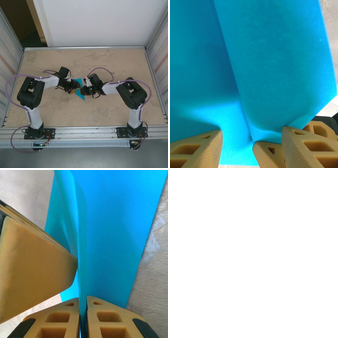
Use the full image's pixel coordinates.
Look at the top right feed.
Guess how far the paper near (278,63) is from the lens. 79 millimetres.
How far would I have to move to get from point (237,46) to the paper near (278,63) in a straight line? 25 millimetres.
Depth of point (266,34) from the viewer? 71 millimetres.
